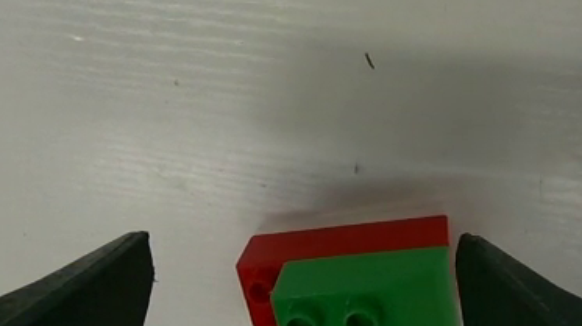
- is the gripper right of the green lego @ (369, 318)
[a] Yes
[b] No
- b
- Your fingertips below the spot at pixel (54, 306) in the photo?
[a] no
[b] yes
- a
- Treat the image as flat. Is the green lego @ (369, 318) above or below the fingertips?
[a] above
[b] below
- b
